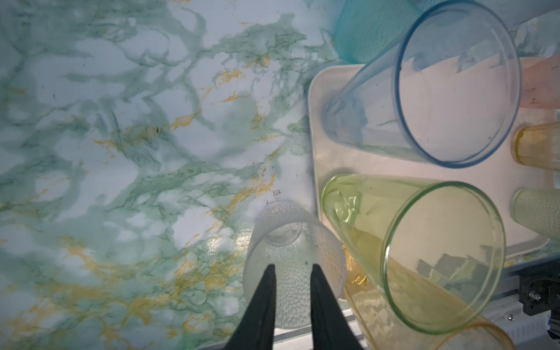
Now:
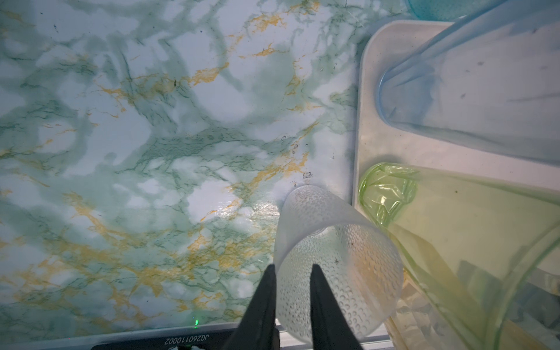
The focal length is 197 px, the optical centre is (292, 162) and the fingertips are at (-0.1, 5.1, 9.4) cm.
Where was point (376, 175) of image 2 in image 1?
[331, 185]
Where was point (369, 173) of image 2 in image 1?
[327, 185]
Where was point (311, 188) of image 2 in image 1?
[280, 204]
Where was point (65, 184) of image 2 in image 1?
[58, 228]
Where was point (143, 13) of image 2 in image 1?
[128, 79]
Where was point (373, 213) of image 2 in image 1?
[331, 217]
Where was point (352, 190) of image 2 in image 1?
[316, 201]
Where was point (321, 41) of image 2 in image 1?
[275, 85]
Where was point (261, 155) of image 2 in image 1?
[235, 181]
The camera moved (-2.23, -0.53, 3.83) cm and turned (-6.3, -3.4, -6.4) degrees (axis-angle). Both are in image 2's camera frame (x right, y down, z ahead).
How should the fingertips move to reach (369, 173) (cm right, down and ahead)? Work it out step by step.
Match in image 1: (327, 185)
Lens distortion: small
Without the rotation = (327, 185) rotated by (6.3, 3.4, 6.4) degrees = (337, 168)
Parallax in x = 337 - 369 = -32 px
Pixels from centre = 337 - 292 = 45 px
Depth = (focal length · move right - pixels from centre · move ahead) / parallax = (197 · (-2.23) - 45 · 3.83) / (-32) = (-439.31 - 172.35) / (-32) = -611.66 / (-32) = 19.1 cm
Right of the camera = (x - centre x) · depth / focal length = (369 - 292) · 19.1 / 197 = 7.5 cm
Down from the camera = (y - centre y) · depth / focal length = (173 - 162) · 19.1 / 197 = 1.1 cm
Offset = (right, down, depth) - fingertips = (7.5, 1.1, 19.1) - (-0.1, 5.1, 9.4) = (7.6, -4.0, 9.7) cm
Would closing now pinch that exact spot? no
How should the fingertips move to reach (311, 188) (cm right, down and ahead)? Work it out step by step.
Match in image 1: (280, 204)
Lens distortion: small
Without the rotation = (280, 204) rotated by (6.3, 3.4, 6.4) degrees = (288, 181)
Parallax in x = 288 - 311 = -23 px
Pixels from centre = 288 - 292 = -4 px
Depth = (focal length · move right - pixels from centre · move ahead) / parallax = (197 · (-2.23) - (-4) · 3.83) / (-23) = (-439.31 - (-15.32)) / (-23) = -423.99 / (-23) = 18.4 cm
Right of the camera = (x - centre x) · depth / focal length = (311 - 292) · 18.4 / 197 = 1.8 cm
Down from the camera = (y - centre y) · depth / focal length = (188 - 162) · 18.4 / 197 = 2.4 cm
Offset = (right, down, depth) - fingertips = (1.8, 2.4, 18.4) - (-0.1, 5.1, 9.4) = (1.9, -2.7, 9.0) cm
Would closing now pinch that exact spot? no
